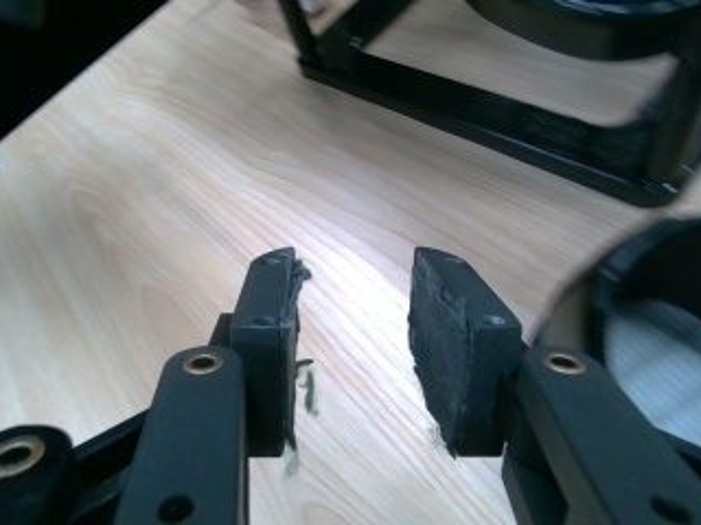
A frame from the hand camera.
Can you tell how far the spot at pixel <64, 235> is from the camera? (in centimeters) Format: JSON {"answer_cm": 35.5}
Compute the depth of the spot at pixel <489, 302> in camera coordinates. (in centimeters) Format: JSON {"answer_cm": 8.1}
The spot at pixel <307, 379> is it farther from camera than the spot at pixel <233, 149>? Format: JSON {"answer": false}
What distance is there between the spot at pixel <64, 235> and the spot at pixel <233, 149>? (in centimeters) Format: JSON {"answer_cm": 15.0}
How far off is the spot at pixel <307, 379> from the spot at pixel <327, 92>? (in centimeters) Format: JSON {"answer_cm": 21.3}
